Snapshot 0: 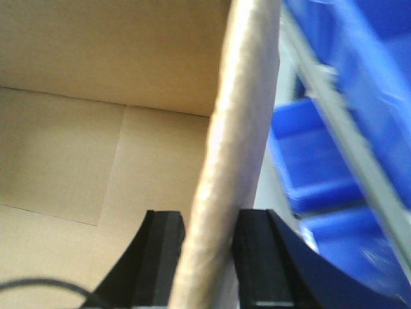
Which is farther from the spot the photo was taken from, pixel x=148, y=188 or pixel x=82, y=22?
pixel x=148, y=188
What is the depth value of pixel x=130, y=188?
32.9cm
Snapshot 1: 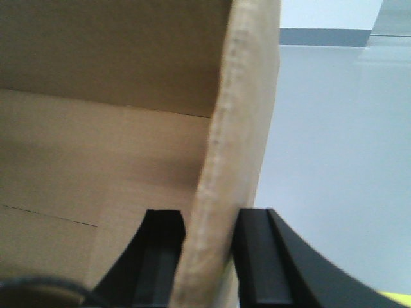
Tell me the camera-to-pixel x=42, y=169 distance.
35.2cm
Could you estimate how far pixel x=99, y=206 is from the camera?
33.5cm
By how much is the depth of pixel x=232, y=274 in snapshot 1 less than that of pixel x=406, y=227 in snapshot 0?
32.8cm
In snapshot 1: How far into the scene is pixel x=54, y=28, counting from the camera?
19.9cm
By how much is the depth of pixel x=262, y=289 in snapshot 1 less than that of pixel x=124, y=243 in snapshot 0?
24.3cm
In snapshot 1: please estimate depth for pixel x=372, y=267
105.9cm
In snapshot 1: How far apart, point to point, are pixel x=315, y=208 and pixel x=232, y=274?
102.2cm
